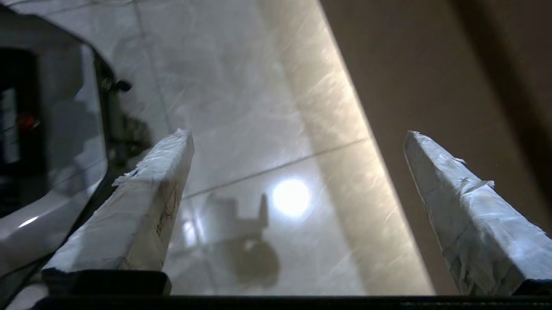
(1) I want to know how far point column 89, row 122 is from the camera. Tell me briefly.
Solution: Point column 89, row 122 appears at a camera distance of 47.4 centimeters.
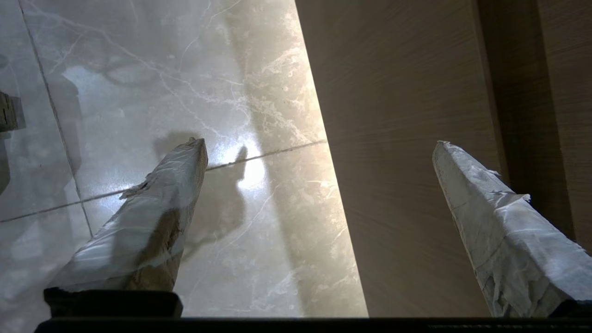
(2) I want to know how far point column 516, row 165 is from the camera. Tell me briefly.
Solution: Point column 516, row 165 appears at a camera distance of 16.5 centimeters.
